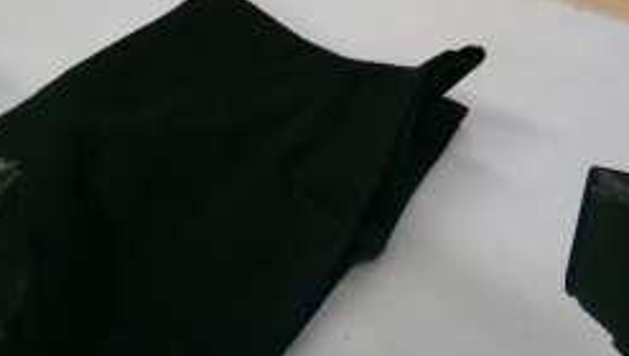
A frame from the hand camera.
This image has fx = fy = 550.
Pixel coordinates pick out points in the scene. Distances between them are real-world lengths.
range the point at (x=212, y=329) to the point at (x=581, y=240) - 16 centimeters.
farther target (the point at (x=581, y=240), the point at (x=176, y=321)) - The point at (x=176, y=321).
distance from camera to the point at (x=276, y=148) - 24 centimeters.
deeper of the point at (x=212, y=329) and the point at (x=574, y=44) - The point at (x=574, y=44).
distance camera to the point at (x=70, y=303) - 22 centimeters.
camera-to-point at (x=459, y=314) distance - 23 centimeters.
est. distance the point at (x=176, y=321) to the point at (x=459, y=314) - 11 centimeters.
